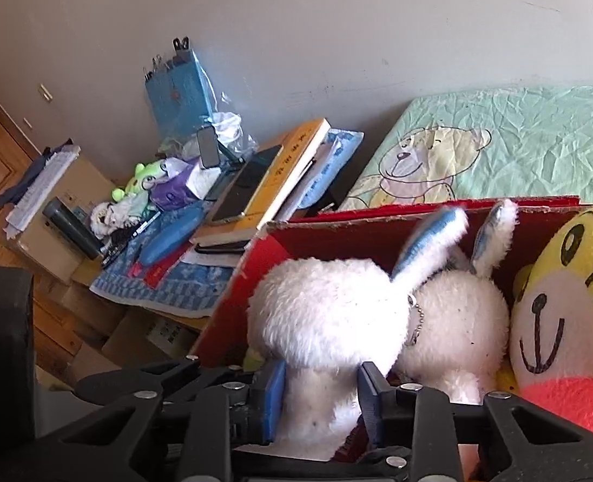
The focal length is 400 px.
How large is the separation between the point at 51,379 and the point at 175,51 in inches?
76.69

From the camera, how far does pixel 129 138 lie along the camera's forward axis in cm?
129.3

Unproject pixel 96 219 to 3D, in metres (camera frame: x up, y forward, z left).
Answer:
(0.066, 1.002, 0.542)

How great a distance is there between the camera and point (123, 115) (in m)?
1.19

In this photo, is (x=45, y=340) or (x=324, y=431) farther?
(x=45, y=340)

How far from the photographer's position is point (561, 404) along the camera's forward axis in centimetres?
13.1

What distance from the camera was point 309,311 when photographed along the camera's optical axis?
0.429 feet

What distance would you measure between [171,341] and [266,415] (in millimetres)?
1380

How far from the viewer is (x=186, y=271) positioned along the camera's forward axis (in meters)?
0.64

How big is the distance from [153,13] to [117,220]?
1.677ft

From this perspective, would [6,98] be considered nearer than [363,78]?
No

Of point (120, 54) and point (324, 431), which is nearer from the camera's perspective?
point (324, 431)

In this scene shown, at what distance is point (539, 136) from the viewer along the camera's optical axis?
41.9 centimetres

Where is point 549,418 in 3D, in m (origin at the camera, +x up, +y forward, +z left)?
(-0.037, 0.067, -0.053)

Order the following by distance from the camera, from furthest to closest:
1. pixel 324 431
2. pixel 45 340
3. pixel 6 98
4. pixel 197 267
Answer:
pixel 45 340 > pixel 6 98 > pixel 197 267 > pixel 324 431

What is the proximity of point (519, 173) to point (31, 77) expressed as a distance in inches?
70.18

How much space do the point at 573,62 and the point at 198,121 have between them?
72.8 centimetres

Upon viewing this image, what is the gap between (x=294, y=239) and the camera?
321mm

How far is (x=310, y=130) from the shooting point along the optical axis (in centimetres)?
65.3

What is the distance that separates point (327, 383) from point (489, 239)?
12.6 cm

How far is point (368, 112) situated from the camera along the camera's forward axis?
2.372 feet

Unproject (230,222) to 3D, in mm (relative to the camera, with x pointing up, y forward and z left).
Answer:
(28, 588, 96)

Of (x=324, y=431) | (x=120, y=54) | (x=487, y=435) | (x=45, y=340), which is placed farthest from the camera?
(x=45, y=340)
